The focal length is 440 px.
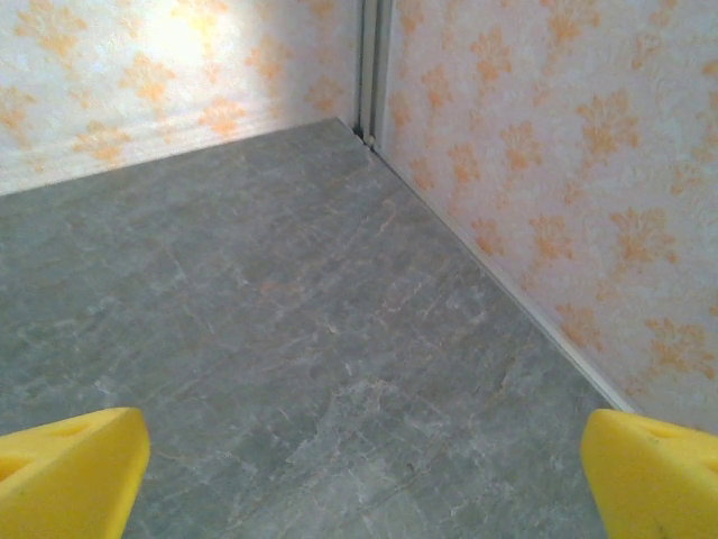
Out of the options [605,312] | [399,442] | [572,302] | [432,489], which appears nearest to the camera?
[432,489]

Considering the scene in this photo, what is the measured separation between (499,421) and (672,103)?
0.257 metres

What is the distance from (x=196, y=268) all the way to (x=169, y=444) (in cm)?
17.2

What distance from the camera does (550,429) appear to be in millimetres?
336

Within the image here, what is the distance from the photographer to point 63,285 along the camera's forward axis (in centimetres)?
40.8

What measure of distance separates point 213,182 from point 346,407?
12.72 inches

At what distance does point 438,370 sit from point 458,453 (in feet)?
0.225

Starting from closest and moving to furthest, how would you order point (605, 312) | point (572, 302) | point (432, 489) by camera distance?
point (432, 489) → point (605, 312) → point (572, 302)

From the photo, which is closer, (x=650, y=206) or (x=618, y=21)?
(x=618, y=21)

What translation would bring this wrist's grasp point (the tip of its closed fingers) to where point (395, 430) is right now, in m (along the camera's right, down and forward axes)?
(0.024, 0.089, 0.236)

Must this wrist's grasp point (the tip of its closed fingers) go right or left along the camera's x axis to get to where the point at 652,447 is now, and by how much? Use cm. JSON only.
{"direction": "right", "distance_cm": 4.8}

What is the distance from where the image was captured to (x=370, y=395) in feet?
1.142

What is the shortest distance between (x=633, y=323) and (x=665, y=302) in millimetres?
40

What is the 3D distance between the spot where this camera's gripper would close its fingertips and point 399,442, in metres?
0.251

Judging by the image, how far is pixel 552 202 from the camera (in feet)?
1.367

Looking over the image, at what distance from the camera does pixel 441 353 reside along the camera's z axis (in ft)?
1.239

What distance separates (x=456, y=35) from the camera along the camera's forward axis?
0.454 m

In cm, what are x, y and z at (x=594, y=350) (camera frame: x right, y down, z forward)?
(22.6, 8.3, 42.7)

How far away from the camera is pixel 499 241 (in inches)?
19.75

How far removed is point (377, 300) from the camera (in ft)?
1.356

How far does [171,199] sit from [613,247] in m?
0.455

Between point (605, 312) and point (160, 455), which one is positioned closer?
point (160, 455)

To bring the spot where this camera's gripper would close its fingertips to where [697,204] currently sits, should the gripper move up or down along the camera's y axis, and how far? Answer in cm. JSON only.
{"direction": "up", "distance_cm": 7.8}

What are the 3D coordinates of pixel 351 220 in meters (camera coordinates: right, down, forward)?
(-0.013, -0.050, 0.488)

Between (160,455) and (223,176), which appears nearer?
(160,455)

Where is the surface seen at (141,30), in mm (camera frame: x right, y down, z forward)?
(-233, -246, 456)

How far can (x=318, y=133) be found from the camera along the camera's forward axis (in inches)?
23.96
